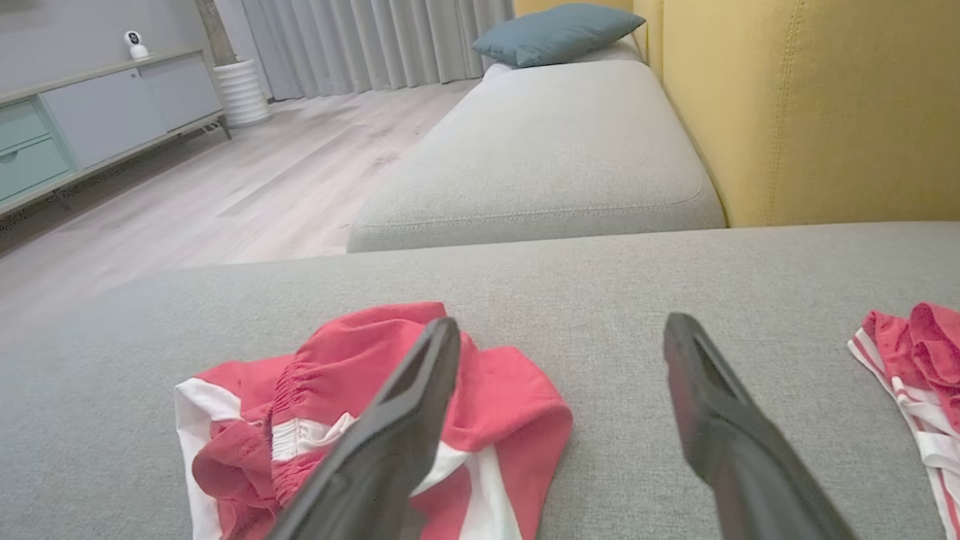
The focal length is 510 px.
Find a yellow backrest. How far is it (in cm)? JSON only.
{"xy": [863, 14], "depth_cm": 49.3}
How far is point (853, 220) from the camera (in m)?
0.601
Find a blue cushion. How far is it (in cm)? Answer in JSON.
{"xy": [547, 37], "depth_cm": 163.1}
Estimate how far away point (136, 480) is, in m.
0.313
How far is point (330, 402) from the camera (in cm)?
26.1
